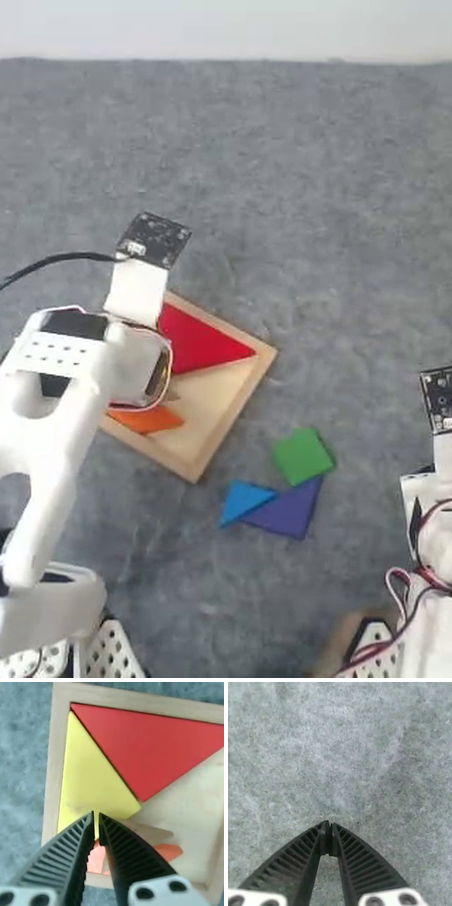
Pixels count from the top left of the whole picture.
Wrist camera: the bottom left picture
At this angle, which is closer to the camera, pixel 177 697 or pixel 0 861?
pixel 177 697

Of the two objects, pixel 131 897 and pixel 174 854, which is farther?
pixel 174 854

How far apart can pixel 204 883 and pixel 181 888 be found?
82mm

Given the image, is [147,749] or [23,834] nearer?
[147,749]

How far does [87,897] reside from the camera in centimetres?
15.3

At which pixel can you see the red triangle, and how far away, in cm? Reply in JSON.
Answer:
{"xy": [154, 746], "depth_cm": 11.9}

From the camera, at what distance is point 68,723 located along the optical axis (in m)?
0.118

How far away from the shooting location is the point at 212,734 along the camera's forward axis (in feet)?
0.379

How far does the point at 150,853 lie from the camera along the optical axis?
92mm

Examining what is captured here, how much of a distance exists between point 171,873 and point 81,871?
3.9cm

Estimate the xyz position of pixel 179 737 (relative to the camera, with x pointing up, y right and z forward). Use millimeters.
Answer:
(31, 37, 117)

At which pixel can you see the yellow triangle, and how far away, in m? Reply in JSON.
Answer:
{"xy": [88, 782], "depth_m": 0.125}

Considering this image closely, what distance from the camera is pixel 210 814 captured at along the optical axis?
13.2 cm

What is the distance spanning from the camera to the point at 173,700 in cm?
11.4

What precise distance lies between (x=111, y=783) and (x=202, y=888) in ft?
0.308

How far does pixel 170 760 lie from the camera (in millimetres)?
120

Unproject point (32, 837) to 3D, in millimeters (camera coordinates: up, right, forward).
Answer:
(-29, -54, 144)

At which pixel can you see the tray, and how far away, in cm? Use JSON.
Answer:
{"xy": [200, 817], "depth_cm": 13.3}

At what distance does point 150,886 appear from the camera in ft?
0.239
